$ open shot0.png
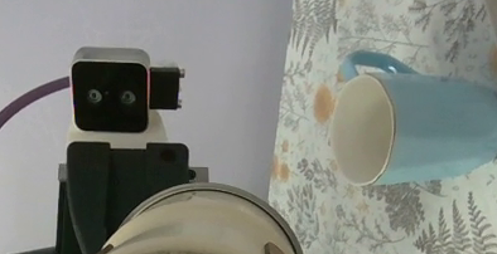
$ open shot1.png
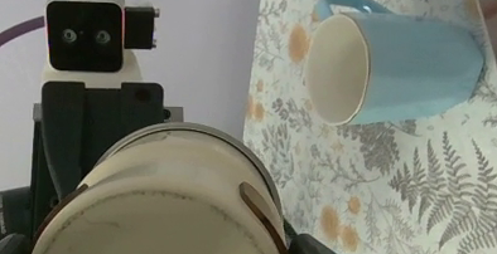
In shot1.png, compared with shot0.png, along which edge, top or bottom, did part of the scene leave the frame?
top
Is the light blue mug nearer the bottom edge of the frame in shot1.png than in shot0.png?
no
